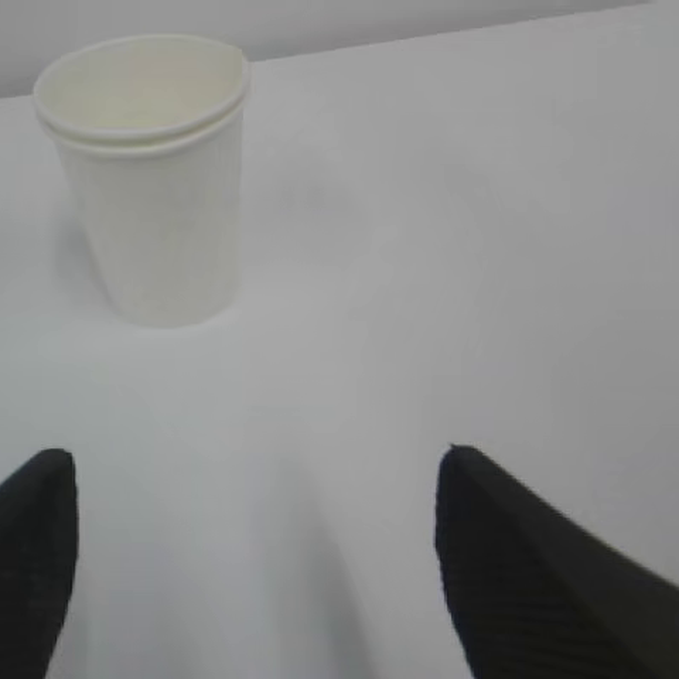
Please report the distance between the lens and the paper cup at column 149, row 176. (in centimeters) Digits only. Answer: 21.1
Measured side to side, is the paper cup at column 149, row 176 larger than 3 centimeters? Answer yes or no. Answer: yes
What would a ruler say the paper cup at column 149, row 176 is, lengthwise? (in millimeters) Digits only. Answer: 101
